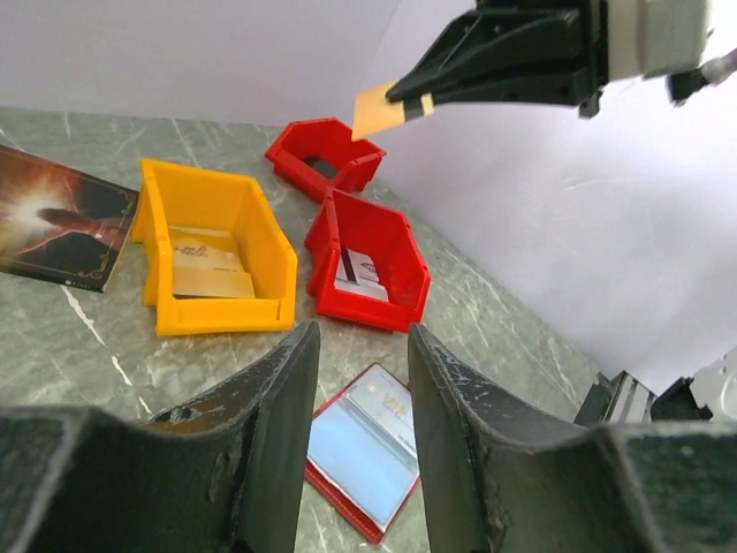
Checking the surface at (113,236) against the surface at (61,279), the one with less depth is the surface at (61,279).
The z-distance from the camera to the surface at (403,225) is 587 mm.
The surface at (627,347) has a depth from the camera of 722 mm.
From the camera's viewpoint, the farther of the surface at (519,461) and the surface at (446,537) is the surface at (446,537).
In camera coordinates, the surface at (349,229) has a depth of 600 mm.
